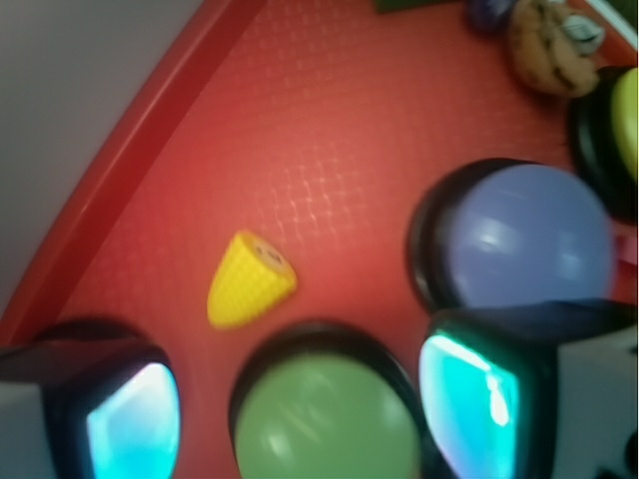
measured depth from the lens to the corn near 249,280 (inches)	5.4
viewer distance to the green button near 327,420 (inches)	4.9
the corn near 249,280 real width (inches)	1.2
